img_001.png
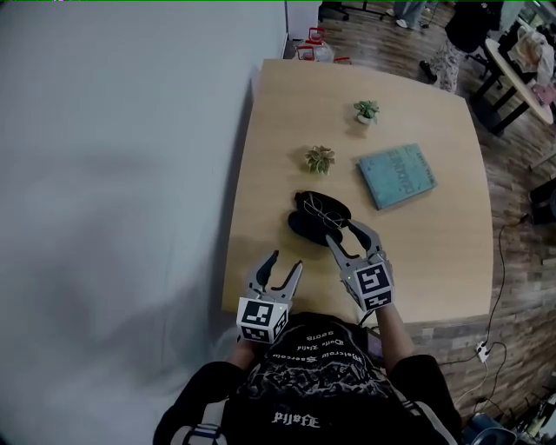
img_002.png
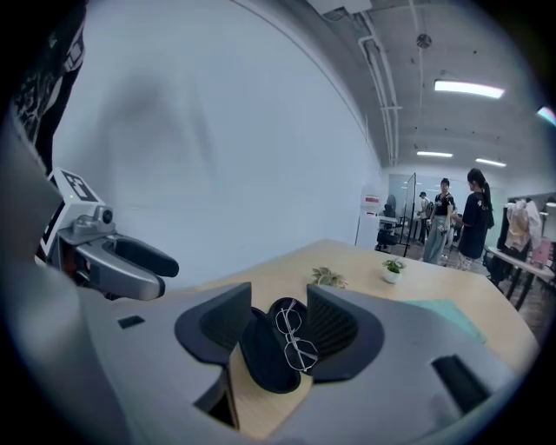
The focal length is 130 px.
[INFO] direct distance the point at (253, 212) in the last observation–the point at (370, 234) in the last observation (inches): 76.7
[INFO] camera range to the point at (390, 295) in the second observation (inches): 11.1
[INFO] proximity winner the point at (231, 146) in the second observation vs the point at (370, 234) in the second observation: point at (231, 146) in the second observation
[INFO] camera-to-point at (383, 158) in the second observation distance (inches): 140.6
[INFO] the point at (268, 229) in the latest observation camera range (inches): 23.0
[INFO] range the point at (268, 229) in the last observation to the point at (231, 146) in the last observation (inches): 14.4
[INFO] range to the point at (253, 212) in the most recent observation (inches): 20.4
